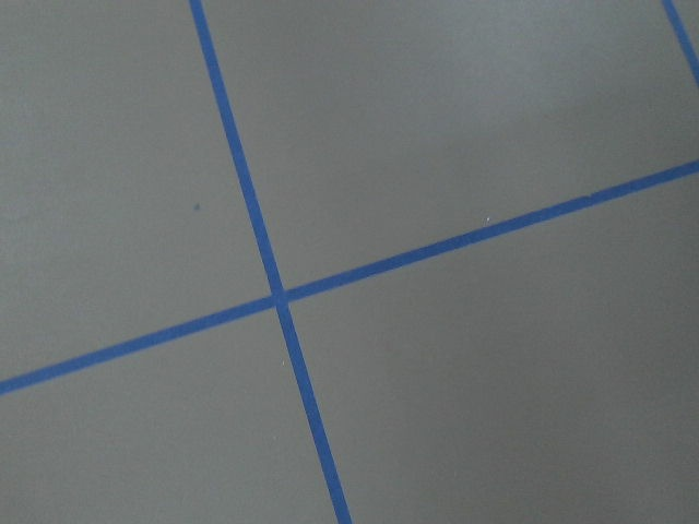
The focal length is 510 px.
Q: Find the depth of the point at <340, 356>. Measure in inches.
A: Around 16 in.
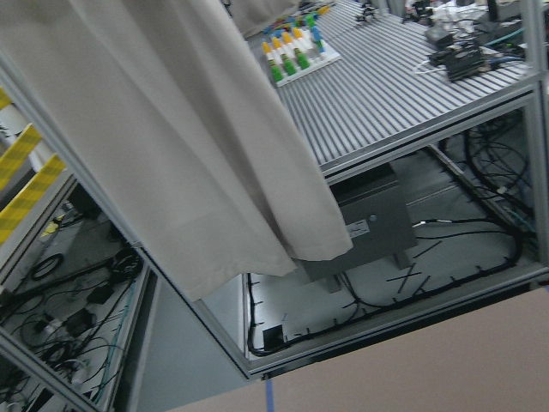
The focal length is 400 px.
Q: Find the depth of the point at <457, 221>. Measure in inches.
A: Around 64 in.
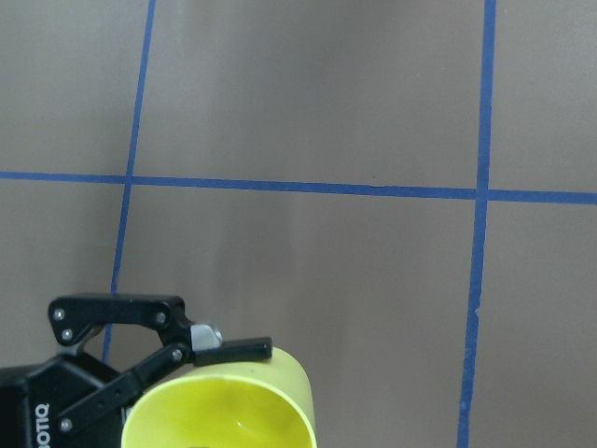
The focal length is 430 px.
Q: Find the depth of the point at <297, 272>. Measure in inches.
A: Around 17 in.
